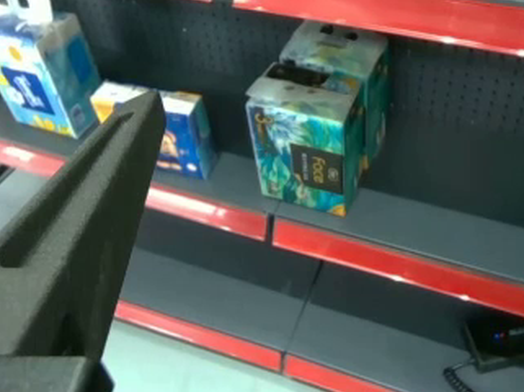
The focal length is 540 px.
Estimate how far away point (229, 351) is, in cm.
95.1
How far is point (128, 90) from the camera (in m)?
0.739
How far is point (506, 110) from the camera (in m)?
0.860
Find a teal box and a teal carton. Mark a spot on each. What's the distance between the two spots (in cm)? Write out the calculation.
Teal box: pixel (306, 103), depth: about 65.2 cm
Teal carton: pixel (327, 48), depth: about 73.5 cm
Difference across the image: about 8.3 cm
Depth difference = 73.5 - 65.2 = 8.3 cm
Total distance = sqrt(difference across the image^2 + depth difference^2) = sqrt(8.3^2 + 8.3^2) = 11.7 cm
